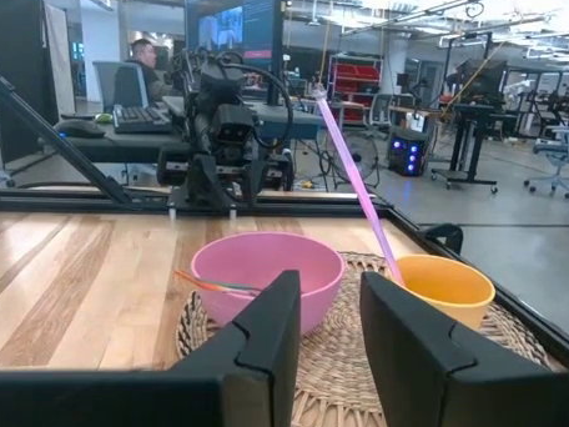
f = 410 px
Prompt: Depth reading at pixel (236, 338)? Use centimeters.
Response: 6.8 cm

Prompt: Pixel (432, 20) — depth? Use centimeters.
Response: 549.1 cm

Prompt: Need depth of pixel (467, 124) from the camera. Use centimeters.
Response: 463.9 cm

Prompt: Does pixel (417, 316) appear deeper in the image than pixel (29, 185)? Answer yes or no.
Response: no

